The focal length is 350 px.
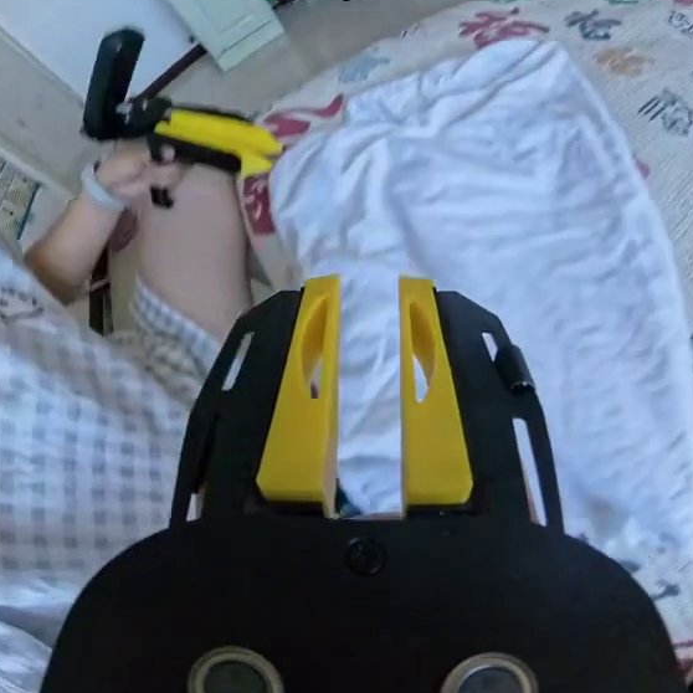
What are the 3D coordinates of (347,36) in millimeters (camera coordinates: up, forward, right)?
(1401, 1183, -23)

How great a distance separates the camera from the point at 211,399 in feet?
0.263

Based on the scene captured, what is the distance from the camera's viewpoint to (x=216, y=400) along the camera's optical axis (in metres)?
0.080

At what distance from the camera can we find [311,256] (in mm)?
340

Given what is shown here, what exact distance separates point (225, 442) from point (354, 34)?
1.796 meters

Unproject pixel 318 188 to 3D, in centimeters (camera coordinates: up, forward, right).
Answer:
(16.8, 34.6, -3.2)

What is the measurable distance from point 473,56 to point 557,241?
285 millimetres

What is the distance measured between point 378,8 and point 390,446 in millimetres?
1917

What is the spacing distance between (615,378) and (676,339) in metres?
0.062

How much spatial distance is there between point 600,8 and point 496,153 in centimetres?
37.1

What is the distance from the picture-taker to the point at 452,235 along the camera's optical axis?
28.6 centimetres

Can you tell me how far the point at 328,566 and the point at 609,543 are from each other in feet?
0.862

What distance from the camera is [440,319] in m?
0.094

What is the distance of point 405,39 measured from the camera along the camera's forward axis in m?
0.371

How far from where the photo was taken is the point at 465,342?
88 mm

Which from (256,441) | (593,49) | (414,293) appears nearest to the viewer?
(256,441)

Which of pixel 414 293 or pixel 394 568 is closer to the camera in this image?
pixel 394 568

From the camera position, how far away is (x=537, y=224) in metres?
0.257

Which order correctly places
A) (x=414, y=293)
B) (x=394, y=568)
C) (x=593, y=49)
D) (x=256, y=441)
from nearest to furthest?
(x=394, y=568) → (x=256, y=441) → (x=414, y=293) → (x=593, y=49)

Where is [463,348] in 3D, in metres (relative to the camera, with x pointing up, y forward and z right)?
(-0.001, 0.086, 0.030)

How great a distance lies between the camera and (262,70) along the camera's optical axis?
135.5 cm

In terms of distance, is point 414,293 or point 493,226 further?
point 493,226

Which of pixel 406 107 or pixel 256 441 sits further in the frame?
pixel 406 107
